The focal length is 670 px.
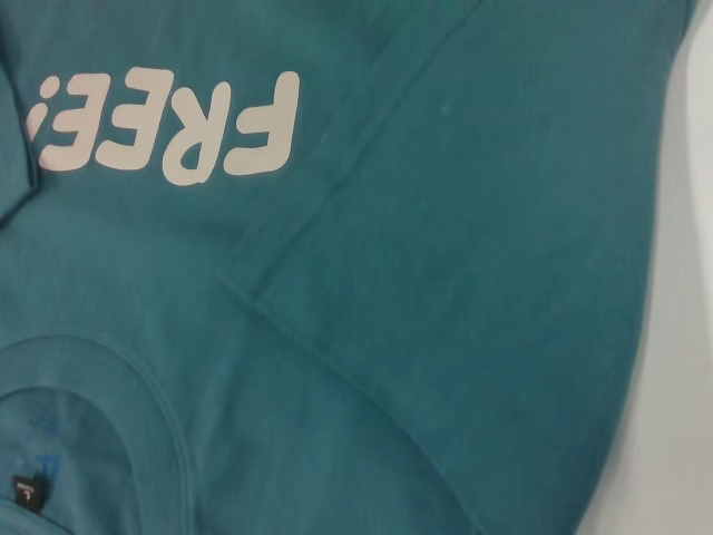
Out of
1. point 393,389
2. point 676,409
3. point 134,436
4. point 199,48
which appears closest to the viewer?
point 676,409

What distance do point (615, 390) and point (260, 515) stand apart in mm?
135

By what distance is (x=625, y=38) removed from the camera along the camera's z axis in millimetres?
249

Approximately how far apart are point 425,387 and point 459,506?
0.135 feet

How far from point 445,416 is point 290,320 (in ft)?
0.245

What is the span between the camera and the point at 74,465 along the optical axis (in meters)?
0.296

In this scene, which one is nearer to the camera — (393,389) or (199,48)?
(393,389)

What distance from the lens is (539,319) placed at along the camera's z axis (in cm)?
23.3

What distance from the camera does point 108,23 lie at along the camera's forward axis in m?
0.374

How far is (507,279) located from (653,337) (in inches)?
2.00

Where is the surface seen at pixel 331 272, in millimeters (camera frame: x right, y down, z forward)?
(-13, 1, 270)

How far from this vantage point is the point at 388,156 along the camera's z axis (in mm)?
276

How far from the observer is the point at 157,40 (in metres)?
0.354

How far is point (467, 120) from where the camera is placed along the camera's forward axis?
26.6 centimetres

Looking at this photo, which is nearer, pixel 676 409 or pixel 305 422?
pixel 676 409

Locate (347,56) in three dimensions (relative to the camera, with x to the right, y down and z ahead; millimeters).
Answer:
(-7, -95, 299)

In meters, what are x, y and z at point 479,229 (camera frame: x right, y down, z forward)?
(0.043, -0.016, 0.251)

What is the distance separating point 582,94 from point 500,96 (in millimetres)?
30

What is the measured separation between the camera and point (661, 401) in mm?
215

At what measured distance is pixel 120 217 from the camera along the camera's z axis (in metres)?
0.330

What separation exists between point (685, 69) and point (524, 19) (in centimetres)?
6.4

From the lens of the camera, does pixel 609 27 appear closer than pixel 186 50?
Yes

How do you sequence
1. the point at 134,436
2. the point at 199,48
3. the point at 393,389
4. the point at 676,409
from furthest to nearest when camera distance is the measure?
1. the point at 199,48
2. the point at 134,436
3. the point at 393,389
4. the point at 676,409
